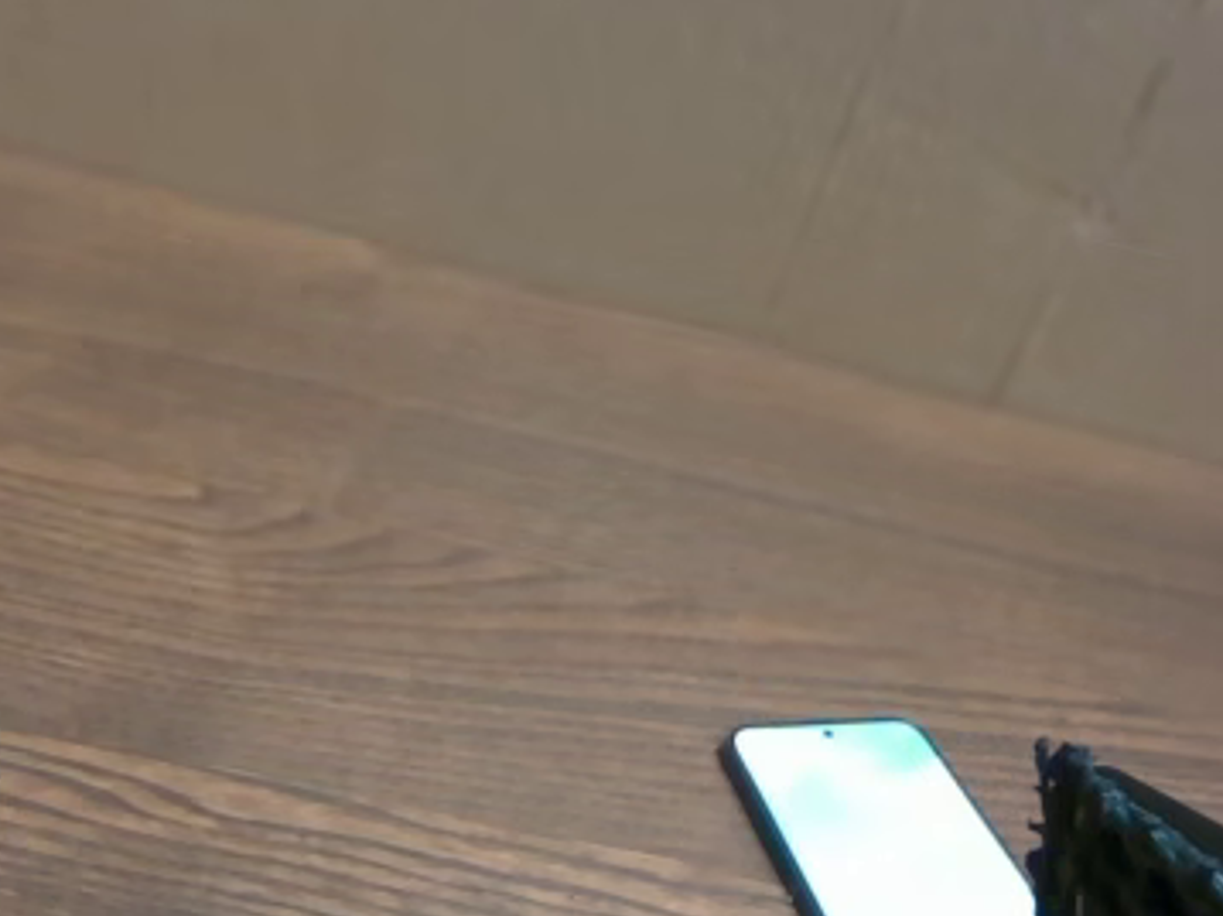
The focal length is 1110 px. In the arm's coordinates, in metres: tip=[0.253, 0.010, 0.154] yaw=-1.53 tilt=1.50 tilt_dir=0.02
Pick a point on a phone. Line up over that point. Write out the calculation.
Phone: pixel (896, 866)
Going straight down, the gripper lands: below the picture
Offset right in the picture ≈ 0.156 m
Offset up in the picture ≈ 0.146 m
Picture right, in the arm's axes = (cos(yaw), sin(yaw)) = (cos(-1.53), sin(-1.53)) = (0.041, -0.999)
Picture up, in the arm's axes = (-sin(yaw), cos(yaw)) = (0.999, 0.041)
Move = offset right · picture right + offset up · picture up = 0.156 · (0.041, -0.999) + 0.146 · (0.999, 0.041) = (0.152, -0.150) m
New position = tip + move = (0.253, 0.010) + (0.152, -0.150) = (0.405, -0.140) m
Length of the move = √(0.152² + (-0.150)²) = 0.214 m
Lined up to begin with (within 0.02 m)? 0.214 ≥ 0.02, so no
